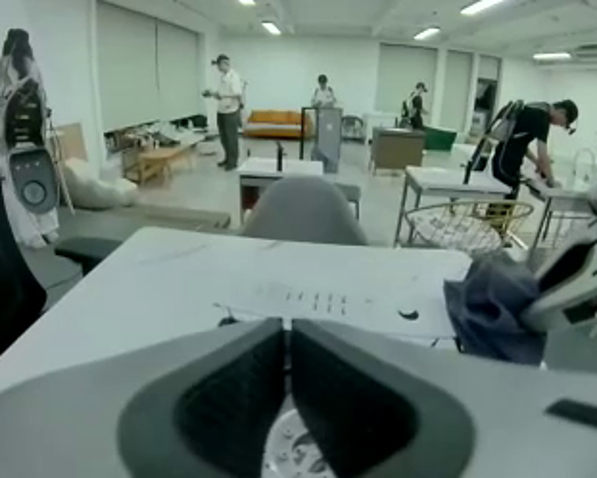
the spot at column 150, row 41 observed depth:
3.5 m
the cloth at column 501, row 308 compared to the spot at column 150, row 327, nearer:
the cloth at column 501, row 308
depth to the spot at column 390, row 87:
4.7 m
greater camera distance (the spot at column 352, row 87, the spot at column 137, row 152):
the spot at column 352, row 87
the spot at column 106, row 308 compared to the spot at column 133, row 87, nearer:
the spot at column 106, row 308
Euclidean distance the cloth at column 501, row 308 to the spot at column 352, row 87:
5.3 m
